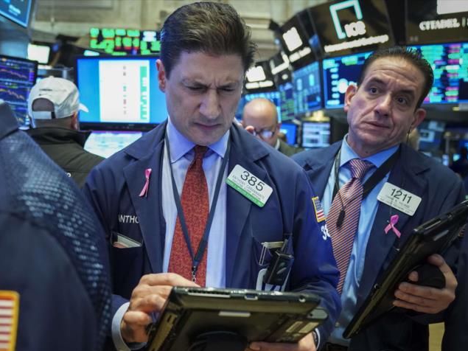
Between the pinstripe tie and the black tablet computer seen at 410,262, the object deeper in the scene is the pinstripe tie.
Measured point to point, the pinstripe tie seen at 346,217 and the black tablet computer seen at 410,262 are 0.27 m apart.
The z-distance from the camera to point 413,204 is 1.54 m.
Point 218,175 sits 1.28 m from the camera.
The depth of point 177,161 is 1.30 m.
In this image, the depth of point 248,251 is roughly 1.23 m.
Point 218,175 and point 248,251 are 0.13 m apart.
